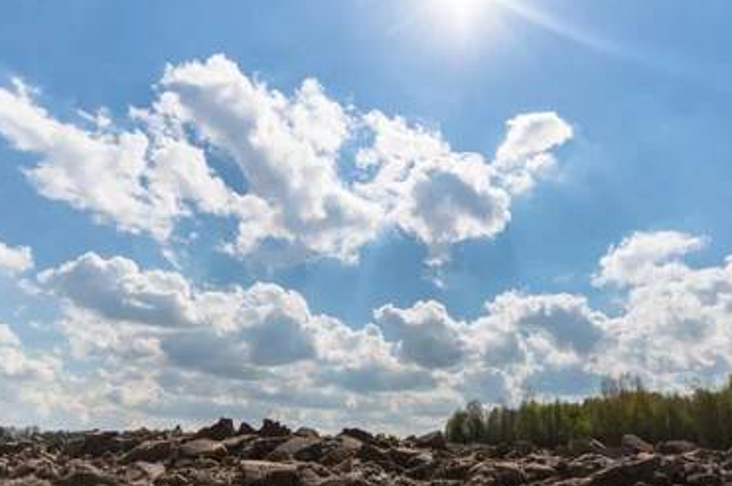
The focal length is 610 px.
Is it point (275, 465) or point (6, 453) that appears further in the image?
point (6, 453)

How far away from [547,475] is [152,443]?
3.97 meters

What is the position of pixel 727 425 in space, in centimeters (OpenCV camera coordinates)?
(662, 337, 1040)

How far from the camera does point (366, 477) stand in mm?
4481

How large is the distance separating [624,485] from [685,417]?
27.9 feet

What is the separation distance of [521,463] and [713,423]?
7.91m

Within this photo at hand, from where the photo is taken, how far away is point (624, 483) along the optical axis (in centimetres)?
378

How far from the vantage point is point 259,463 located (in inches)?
193

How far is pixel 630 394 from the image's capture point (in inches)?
487

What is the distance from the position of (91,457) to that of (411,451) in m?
3.24

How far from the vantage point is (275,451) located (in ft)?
19.4

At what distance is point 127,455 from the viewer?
5.94 metres

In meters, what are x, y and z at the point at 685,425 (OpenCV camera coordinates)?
(6.04, 3.48, 10.80)

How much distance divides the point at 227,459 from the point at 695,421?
913cm

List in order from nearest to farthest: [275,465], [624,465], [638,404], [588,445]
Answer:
[624,465] < [275,465] < [588,445] < [638,404]

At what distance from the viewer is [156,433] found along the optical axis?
832cm

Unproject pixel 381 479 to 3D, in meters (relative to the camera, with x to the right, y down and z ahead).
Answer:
(0.12, 1.77, 4.43)

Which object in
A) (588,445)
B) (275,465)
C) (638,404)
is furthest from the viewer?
(638,404)

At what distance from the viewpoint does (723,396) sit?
11.2m

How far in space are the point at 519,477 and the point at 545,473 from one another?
356mm

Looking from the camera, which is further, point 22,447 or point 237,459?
point 22,447

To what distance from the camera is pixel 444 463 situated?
519cm
